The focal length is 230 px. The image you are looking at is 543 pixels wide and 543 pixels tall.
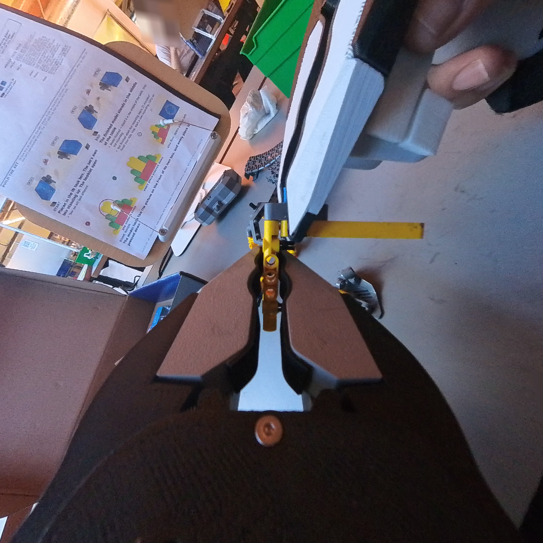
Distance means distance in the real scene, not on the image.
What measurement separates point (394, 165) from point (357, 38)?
0.520ft

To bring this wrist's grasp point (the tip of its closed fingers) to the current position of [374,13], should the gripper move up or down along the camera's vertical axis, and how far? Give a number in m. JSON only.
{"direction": "up", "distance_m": 0.059}

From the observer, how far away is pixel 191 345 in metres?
0.07

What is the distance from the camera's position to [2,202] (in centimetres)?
461.5

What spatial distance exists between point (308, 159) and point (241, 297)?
0.204 ft

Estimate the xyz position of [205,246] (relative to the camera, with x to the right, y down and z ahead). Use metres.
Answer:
(-0.124, -0.048, 0.429)

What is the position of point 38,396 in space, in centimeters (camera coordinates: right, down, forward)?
(-37.7, 20.2, 36.9)

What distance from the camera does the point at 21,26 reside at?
0.38 metres

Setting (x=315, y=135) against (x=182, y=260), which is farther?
(x=182, y=260)

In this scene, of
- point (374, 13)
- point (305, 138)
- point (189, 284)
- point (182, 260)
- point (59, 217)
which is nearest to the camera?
point (374, 13)

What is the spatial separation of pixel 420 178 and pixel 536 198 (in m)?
0.07

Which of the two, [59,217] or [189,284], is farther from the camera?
[59,217]

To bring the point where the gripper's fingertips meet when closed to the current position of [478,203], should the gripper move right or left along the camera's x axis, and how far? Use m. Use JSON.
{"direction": "right", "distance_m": 0.132}

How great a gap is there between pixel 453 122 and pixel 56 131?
531mm

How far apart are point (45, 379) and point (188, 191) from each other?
0.39 meters

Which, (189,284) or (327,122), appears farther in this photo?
(189,284)

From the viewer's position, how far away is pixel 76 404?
378mm

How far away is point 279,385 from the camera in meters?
0.20

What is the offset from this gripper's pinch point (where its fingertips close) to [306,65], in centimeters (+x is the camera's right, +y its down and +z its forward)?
(1.8, -8.7, -3.9)

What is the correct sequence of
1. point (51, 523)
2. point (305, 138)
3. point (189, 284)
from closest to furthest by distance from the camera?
point (51, 523)
point (305, 138)
point (189, 284)

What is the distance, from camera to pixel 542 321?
0.11 metres

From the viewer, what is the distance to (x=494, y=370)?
11.3cm

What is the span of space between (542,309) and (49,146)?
587 millimetres

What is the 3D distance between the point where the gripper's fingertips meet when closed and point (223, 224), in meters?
0.28

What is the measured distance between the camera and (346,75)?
7.4 centimetres

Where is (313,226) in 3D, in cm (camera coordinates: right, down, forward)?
(2.1, -2.2, 11.3)

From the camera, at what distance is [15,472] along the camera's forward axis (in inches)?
13.17
